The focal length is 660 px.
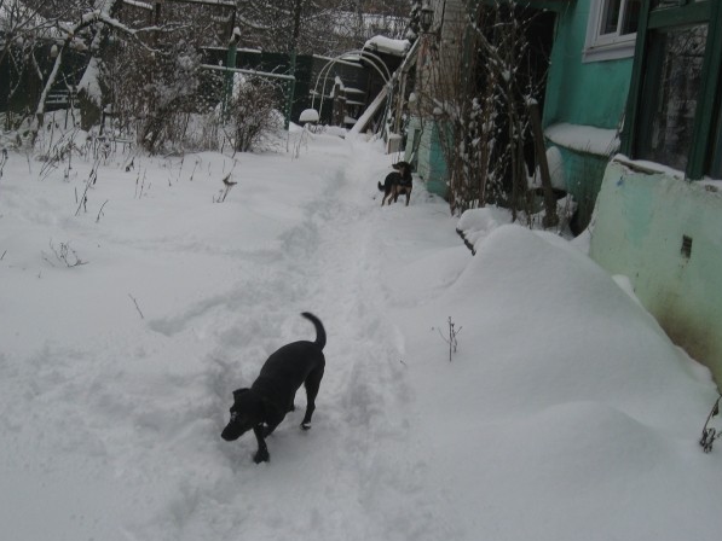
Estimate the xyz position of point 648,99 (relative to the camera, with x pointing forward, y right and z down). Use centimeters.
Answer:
(452, 196, -116)

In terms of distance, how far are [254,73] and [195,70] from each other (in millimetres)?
2230

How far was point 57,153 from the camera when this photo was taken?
28.0ft

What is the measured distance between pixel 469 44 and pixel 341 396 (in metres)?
5.36

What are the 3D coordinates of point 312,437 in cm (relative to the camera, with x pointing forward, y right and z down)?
(329, -24, 84)

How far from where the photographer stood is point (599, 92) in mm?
7425

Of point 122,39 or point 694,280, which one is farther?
point 122,39

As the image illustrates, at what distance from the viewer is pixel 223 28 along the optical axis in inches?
670

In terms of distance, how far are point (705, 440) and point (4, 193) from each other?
6219 mm

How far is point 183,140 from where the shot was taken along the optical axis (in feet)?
36.6

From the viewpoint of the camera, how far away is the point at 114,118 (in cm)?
1115

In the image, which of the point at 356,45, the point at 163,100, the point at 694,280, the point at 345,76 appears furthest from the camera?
the point at 356,45

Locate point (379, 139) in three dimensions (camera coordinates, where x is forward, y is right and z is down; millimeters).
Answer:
(21459, 585, -4271)

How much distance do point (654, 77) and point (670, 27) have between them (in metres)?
0.35

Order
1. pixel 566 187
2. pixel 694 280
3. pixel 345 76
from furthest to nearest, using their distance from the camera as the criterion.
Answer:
pixel 345 76, pixel 566 187, pixel 694 280

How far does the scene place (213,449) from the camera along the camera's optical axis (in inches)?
116

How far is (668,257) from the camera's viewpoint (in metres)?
3.92

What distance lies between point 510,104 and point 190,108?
629cm

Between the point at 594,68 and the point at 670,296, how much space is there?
4.62 m

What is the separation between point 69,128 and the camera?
11724 mm

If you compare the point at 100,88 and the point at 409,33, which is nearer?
the point at 100,88

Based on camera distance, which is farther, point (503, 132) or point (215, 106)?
point (215, 106)

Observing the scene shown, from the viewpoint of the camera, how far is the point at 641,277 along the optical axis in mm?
4279
